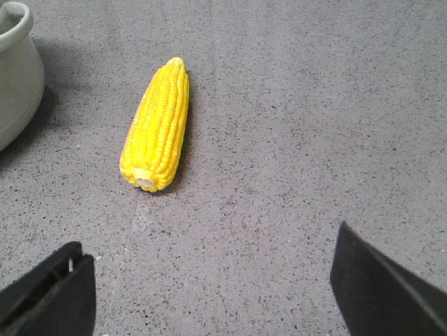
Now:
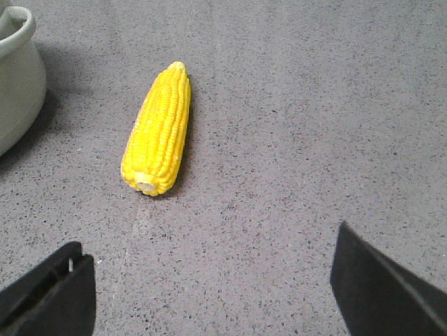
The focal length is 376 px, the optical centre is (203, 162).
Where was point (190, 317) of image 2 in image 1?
[190, 312]
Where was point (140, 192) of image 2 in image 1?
[139, 188]
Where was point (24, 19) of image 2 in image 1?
[22, 15]
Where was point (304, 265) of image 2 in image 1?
[303, 260]
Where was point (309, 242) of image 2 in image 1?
[308, 237]
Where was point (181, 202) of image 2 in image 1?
[180, 198]
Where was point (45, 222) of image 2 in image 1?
[44, 218]
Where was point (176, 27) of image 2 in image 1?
[175, 22]
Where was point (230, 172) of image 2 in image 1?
[230, 168]
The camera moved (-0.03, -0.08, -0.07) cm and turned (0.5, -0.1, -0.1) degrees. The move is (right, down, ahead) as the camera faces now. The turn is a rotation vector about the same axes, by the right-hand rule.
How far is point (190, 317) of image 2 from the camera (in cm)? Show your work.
In image 1: (190, 312)
Lens distortion: small
Without the rotation = (190, 312) rotated by (-0.5, 0.1, 0.1) degrees = (190, 316)
Shift in y = 316 - 317 = -1 px, too small to triangulate
Estimated depth ≈ 27.8 cm
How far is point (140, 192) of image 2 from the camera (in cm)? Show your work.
In image 1: (139, 188)
Lens distortion: small
Without the rotation = (139, 188) rotated by (-0.5, 0.1, 0.1) degrees = (140, 191)
Shift in y = 191 - 192 = -1 px, too small to triangulate
Estimated depth ≈ 35.6 cm
